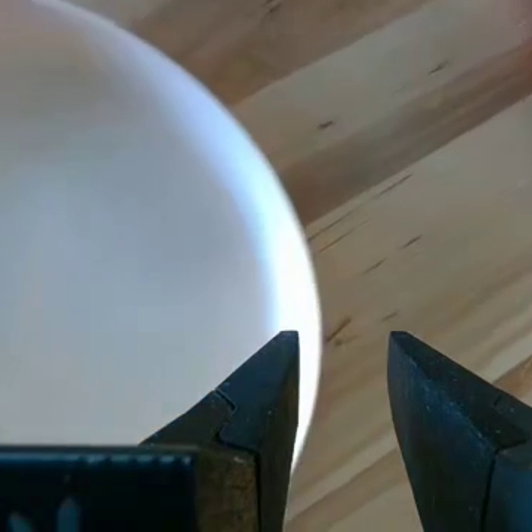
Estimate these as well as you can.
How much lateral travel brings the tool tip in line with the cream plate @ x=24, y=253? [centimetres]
Roughly 9.2 cm to the left for the cream plate @ x=24, y=253.
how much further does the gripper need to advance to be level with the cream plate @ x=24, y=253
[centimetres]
Roughly 3.5 cm.
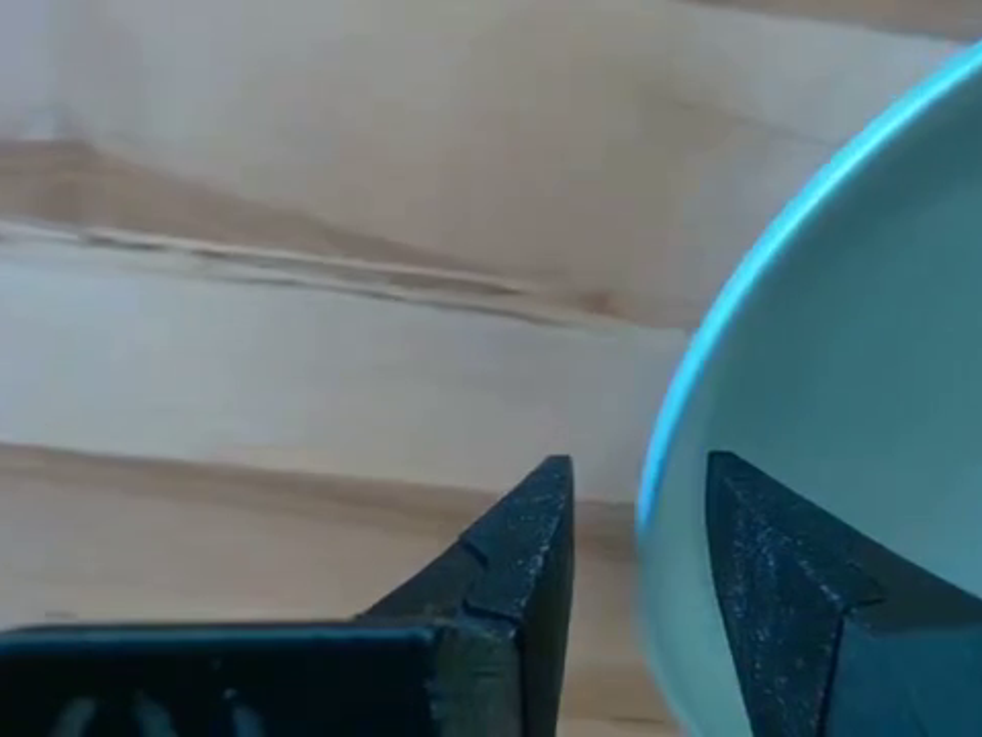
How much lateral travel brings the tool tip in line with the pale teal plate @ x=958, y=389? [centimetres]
Roughly 5.6 cm to the right for the pale teal plate @ x=958, y=389.
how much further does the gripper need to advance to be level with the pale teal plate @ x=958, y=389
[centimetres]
Roughly 1.3 cm.
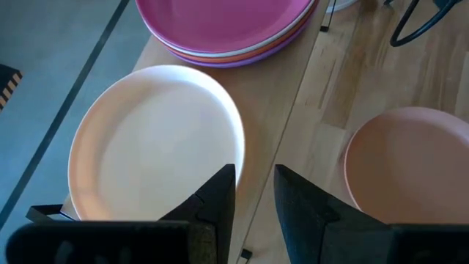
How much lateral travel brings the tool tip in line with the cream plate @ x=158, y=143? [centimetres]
Roughly 9.3 cm to the left for the cream plate.
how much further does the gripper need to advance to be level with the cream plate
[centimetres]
Roughly 13.6 cm.
